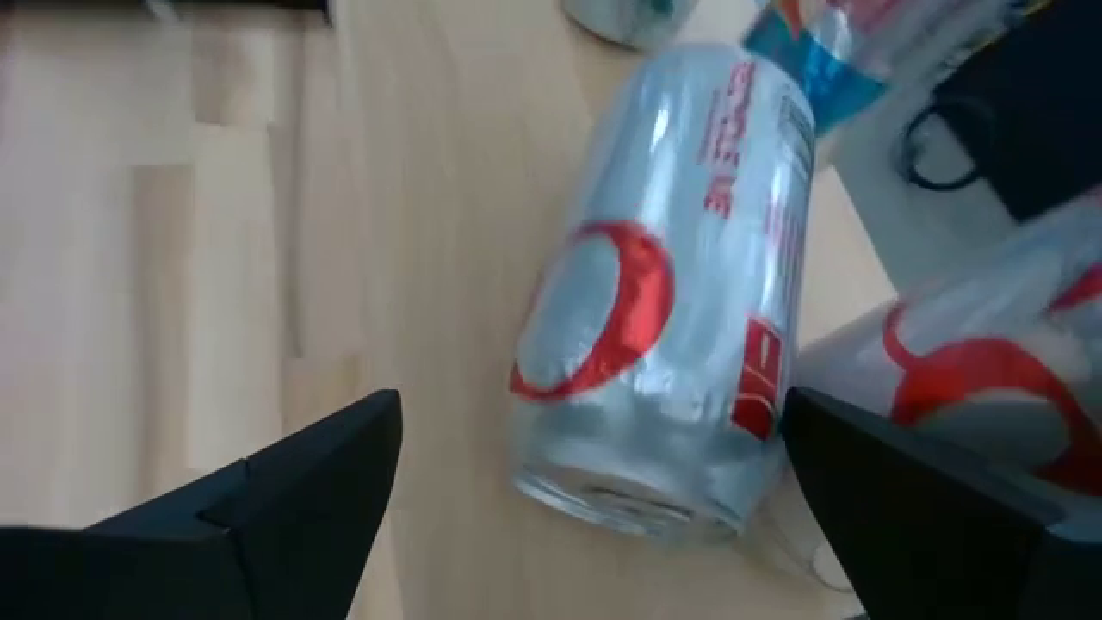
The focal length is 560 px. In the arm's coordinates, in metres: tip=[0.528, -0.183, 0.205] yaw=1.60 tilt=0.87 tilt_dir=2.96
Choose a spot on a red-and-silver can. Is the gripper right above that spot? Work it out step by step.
Red-and-silver can: pixel (648, 379)
Going straight down, the gripper lands at: (598, 408)
Error right in the picture ≈ 0.006 m
Error up in the picture ≈ 0.003 m
Picture right, in the arm's axes = (cos(yaw), sin(yaw)) = (cos(1.60), sin(1.60)) = (-0.029, 1.000)
Picture up, in the arm's axes = (-sin(yaw), cos(yaw)) = (-1.000, -0.029)
Move = error right × picture right + error up × picture up = 0.006 × (-0.029, 1.000) + 0.003 × (-1.000, -0.029) = (-0.003, 0.006) m
New position = tip + move = (0.528, -0.183) + (-0.003, 0.006) = (0.525, -0.177) m
Distance to move = √((-0.003)² + 0.006²) = 0.007 m
Lined up (within 0.02 m)? 0.007 < 0.02, so yes
